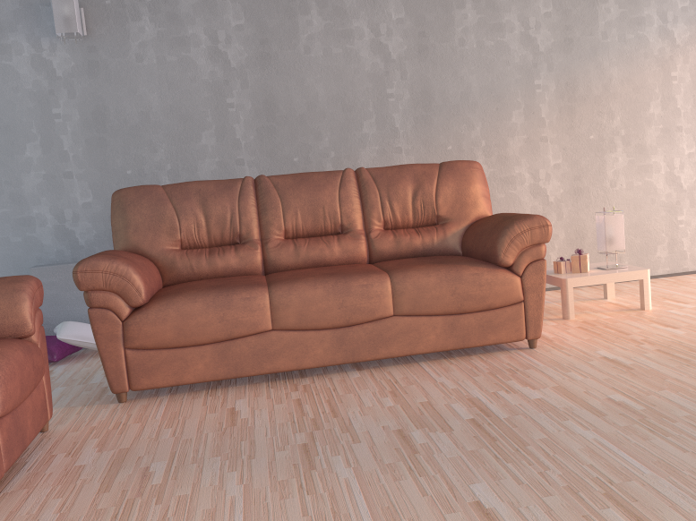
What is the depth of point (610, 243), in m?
4.750
